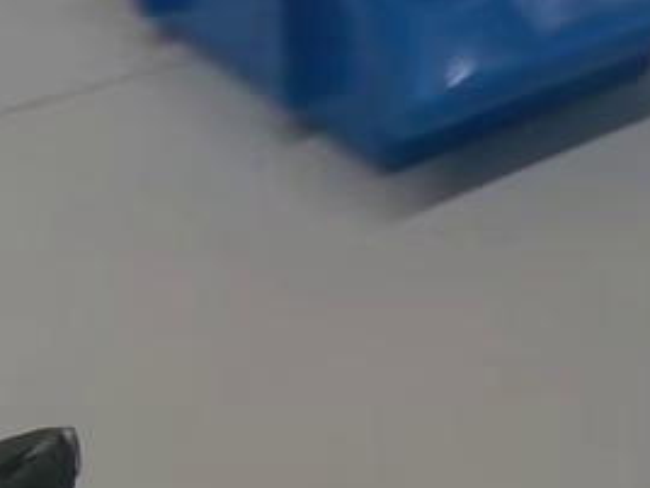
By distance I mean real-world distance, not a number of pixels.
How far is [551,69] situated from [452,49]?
0.089 ft

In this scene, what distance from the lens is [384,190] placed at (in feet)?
0.77

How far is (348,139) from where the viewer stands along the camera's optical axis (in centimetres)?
24.4

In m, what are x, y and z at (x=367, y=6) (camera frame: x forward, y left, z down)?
(0.209, -0.009, -0.049)

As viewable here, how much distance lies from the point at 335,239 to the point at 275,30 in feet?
0.19

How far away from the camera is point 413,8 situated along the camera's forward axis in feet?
0.70

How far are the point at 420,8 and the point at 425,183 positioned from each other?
0.141 ft

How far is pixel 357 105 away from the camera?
0.23 m

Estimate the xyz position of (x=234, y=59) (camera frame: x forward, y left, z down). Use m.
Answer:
(0.276, 0.025, -0.051)

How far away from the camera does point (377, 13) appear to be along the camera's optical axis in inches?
8.24

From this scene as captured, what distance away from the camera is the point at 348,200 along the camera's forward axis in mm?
232

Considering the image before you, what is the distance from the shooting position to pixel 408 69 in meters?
0.21

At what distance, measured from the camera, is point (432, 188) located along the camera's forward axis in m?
0.23

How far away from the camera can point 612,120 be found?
260 mm

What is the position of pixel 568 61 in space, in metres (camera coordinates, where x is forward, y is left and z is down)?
(0.228, -0.056, -0.041)
